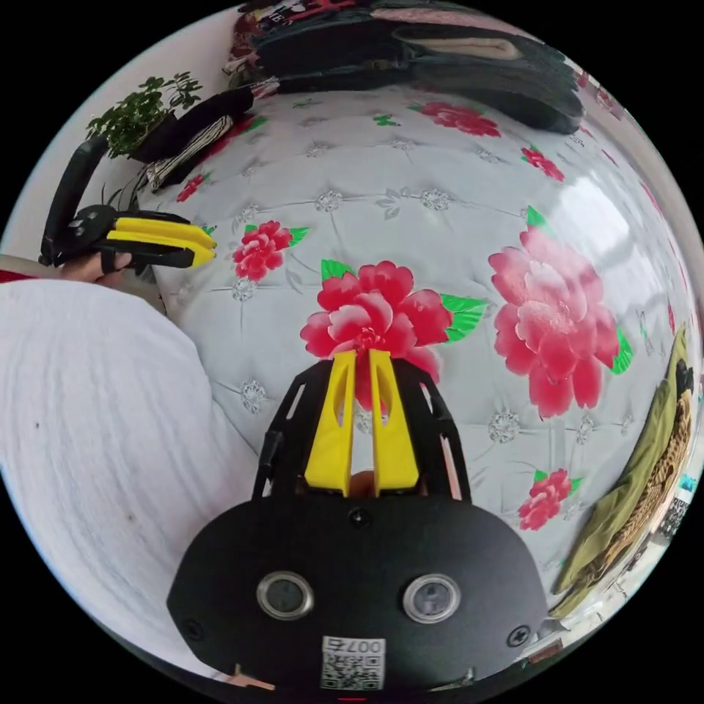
> Depth estimate for pixel column 275, row 216, please.
About 153 millimeters
